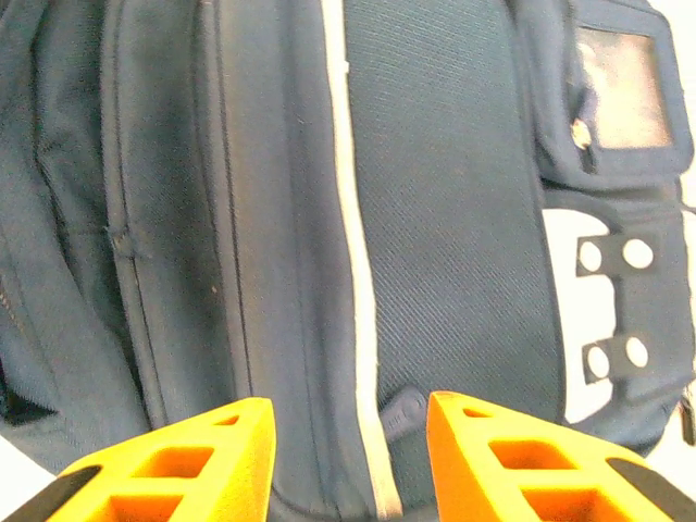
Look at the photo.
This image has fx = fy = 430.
Checking: how far is point <580, 315> from my camera right now? [cm]
23.4 cm
Depth comparison between point <543, 121> and point <421, 344>: which is farther?
point <543, 121>
Which is the closer of the two, point <306, 95> or point <520, 296>?
point <306, 95>
Report the depth value at point <488, 164>. [cm]
19.4 cm
Estimate the camera's range to point <72, 485>. [cm]
6.0 cm
If you measured straight from point <580, 315> to point <421, 344> with a ruler, what would you get? [cm]
11.6 cm
I want to know how far point <306, 95> is from point <72, 485>. [cm]
13.0 cm
